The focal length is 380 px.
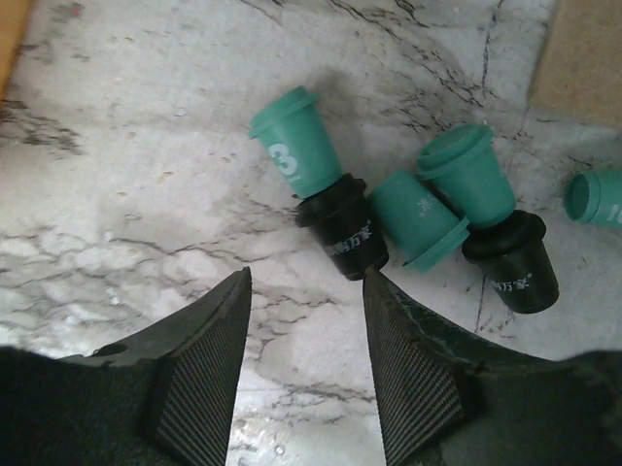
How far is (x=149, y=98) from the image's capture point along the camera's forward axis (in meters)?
0.191

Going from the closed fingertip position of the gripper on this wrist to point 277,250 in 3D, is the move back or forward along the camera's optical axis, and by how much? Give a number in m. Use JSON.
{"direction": "forward", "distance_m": 0.047}

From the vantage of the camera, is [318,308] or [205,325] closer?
[205,325]

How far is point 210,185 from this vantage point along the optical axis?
0.637 ft

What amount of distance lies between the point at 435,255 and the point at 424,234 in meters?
0.010

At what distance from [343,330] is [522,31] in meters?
0.175

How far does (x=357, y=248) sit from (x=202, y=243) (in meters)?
0.081

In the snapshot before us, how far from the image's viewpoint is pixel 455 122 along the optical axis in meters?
0.191

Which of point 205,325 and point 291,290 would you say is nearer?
point 205,325

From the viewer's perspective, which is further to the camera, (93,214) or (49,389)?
(93,214)

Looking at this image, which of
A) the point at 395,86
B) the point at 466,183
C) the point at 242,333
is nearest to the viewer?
the point at 242,333

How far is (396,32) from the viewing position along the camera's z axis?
0.615ft

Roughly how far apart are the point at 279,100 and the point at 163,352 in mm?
119

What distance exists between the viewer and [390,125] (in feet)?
0.627

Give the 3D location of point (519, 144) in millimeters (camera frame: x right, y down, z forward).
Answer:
(104, -46, 191)

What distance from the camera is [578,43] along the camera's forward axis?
0.182 meters

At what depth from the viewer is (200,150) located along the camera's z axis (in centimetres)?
19.3

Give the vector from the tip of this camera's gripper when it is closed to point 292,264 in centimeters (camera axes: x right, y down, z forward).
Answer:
(-0.5, -0.3, 4.8)

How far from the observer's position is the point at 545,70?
18.3cm

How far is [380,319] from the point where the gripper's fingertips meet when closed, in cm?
4.5

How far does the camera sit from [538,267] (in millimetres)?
166

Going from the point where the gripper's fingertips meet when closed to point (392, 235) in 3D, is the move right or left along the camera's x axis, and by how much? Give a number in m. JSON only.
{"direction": "right", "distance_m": 0.042}

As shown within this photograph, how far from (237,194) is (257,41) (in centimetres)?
7.7

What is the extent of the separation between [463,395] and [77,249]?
20.4 centimetres

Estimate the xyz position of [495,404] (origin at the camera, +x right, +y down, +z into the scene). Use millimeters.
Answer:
(24, 23, 51)

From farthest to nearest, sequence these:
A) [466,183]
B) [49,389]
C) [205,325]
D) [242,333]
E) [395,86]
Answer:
[395,86] → [466,183] → [242,333] → [205,325] → [49,389]

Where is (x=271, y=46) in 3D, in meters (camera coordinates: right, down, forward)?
(-0.021, -0.094, 0.189)
